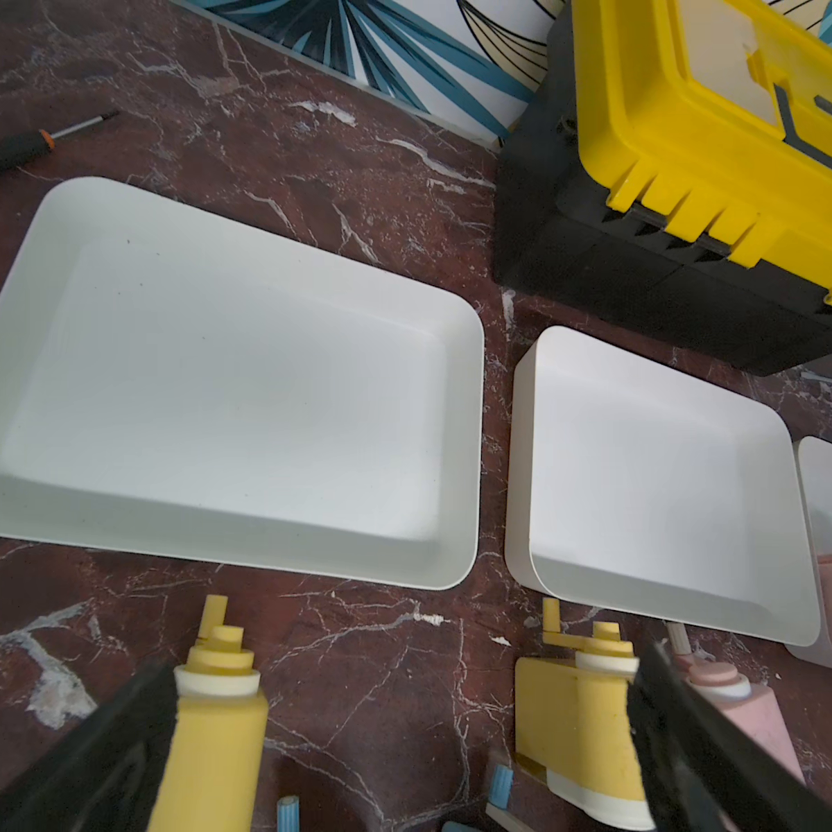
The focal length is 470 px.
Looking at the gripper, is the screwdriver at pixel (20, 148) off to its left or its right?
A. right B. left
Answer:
B
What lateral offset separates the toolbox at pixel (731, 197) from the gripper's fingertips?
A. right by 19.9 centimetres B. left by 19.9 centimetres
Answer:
A
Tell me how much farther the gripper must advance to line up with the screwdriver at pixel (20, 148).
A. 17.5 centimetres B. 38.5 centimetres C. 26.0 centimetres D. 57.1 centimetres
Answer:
C
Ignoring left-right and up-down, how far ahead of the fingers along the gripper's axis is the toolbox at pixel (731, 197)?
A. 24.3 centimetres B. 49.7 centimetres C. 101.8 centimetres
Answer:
A
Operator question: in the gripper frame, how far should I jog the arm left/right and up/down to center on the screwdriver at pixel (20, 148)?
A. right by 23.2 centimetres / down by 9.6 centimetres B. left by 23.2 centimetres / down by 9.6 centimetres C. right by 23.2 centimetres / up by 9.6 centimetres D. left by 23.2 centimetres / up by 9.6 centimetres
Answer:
D
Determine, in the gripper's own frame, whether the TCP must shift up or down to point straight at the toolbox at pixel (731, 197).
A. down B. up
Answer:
B
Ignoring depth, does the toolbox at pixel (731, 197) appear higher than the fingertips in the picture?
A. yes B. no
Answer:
A
